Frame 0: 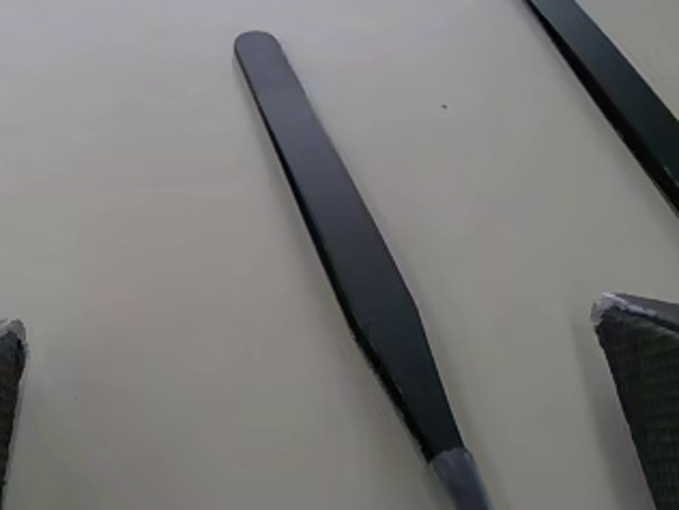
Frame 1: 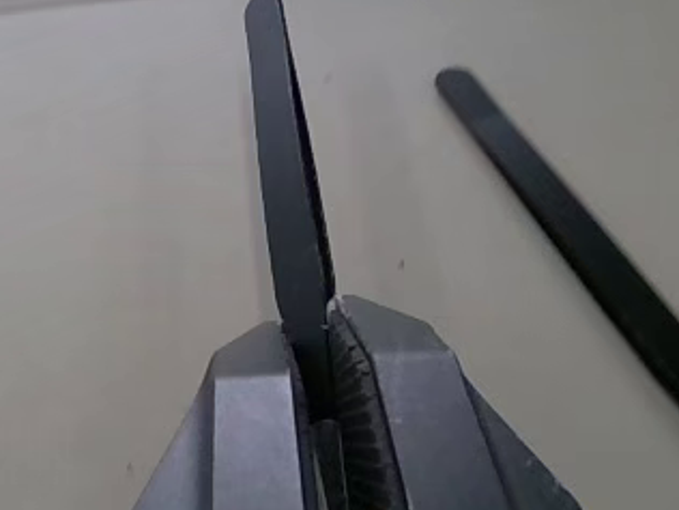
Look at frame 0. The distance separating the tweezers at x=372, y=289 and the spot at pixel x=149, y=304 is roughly 2.9 cm.
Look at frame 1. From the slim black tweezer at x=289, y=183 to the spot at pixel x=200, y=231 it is 1.6 cm.
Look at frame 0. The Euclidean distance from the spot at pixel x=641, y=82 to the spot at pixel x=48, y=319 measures 10.1 cm.
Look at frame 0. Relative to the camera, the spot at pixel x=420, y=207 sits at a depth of 12.2 cm.
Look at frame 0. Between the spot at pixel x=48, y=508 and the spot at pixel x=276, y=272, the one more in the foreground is the spot at pixel x=48, y=508.
